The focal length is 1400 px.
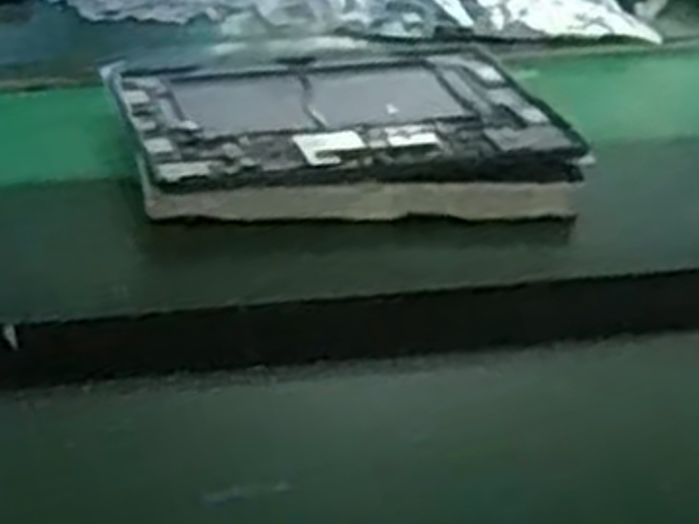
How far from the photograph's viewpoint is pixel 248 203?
772 mm

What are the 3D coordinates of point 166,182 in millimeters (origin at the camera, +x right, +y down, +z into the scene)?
(-100, -43, 756)

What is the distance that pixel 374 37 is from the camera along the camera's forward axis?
998 mm

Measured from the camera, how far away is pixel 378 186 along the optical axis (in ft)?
2.60

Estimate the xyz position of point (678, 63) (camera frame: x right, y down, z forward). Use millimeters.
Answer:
(224, -136, 1053)

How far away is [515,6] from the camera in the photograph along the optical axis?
1021mm

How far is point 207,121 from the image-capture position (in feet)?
2.71

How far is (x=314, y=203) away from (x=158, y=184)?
87 mm

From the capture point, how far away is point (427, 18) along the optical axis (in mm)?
1003

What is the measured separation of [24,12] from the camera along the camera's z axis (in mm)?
1038

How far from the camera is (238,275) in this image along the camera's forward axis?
835 millimetres

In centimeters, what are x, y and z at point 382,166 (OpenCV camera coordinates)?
(1.6, -5.3, 80.6)

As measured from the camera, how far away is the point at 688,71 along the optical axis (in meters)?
1.06
